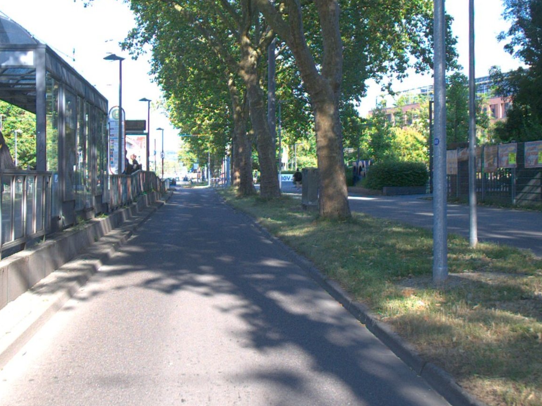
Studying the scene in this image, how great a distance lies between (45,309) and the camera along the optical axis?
7517 mm

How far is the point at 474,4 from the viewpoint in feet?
40.9

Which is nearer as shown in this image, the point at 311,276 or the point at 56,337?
the point at 56,337

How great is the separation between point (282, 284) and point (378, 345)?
3.59m

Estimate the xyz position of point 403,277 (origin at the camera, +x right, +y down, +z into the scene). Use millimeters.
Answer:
(1649, 885, 9757)

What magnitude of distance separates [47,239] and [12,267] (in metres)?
2.41

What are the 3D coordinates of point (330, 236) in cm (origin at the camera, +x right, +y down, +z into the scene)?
(115, 62, 1503)

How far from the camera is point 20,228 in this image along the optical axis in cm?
898

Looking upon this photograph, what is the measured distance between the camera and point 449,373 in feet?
18.7

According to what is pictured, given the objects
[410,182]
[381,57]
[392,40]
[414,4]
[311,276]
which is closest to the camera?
[311,276]

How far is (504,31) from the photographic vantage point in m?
25.6

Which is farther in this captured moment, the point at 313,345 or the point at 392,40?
the point at 392,40

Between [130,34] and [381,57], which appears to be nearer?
[381,57]

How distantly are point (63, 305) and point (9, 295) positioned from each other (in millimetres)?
723

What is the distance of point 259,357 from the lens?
20.9 feet

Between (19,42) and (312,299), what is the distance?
758 centimetres

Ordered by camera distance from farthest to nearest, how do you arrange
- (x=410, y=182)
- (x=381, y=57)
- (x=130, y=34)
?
(x=130, y=34)
(x=410, y=182)
(x=381, y=57)

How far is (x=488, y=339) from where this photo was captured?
6268 millimetres

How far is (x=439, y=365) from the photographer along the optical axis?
607 centimetres

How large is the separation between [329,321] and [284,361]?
6.04 feet

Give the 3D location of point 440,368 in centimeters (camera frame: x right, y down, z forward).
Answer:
(128, 120, 597)

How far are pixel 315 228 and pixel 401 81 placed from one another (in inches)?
828

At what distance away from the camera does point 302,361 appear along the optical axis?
6.33m
